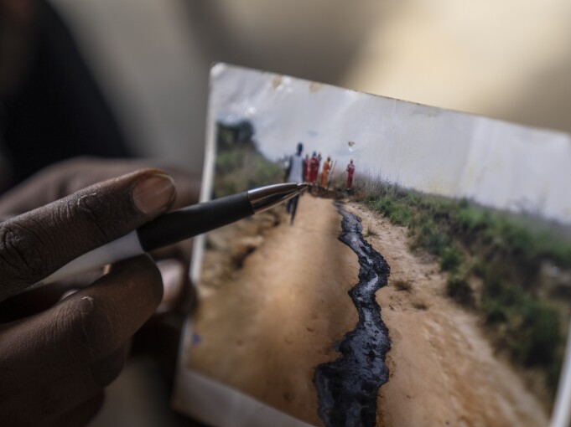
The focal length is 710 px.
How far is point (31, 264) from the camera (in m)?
0.228
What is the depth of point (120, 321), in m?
0.232
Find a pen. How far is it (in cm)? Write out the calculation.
Pixel: (179, 228)
Endpoints: (31, 285), (305, 185)
Size in pixels = sqrt((305 - 31)^2 + (285 - 185)^2) = 292 px
Real size ≈ 9.8 cm
Depth = focal length * real size / size in pixels = 710 * 9.8 / 292 = 23.8 cm
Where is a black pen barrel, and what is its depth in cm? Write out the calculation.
Pixel: (194, 220)
Endpoints: (138, 239), (249, 202)
Size in pixels = sqrt((249 - 138)^2 + (239 - 202)^2) = 117 px
Real size ≈ 3.9 cm
Depth = focal length * real size / size in pixels = 710 * 3.9 / 117 = 23.7 cm
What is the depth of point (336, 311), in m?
0.221
